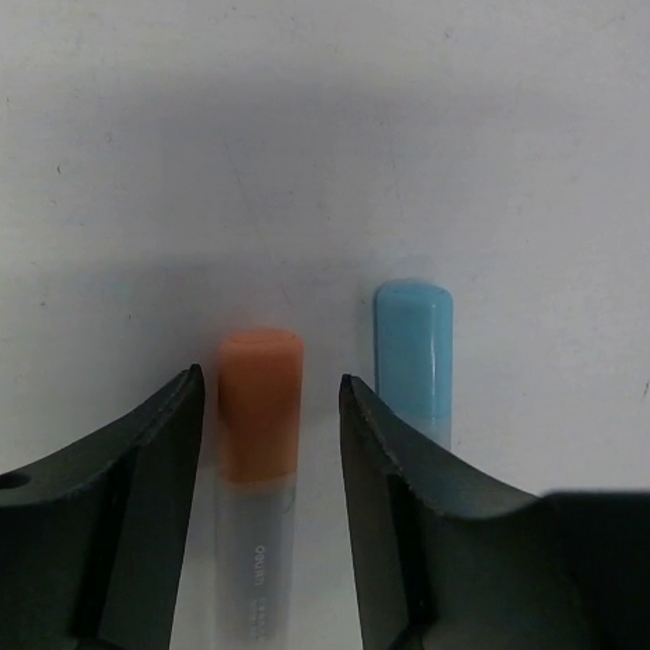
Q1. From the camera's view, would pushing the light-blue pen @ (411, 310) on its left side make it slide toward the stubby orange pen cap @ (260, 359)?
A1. no

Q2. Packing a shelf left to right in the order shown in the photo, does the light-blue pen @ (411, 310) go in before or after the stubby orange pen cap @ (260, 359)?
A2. after

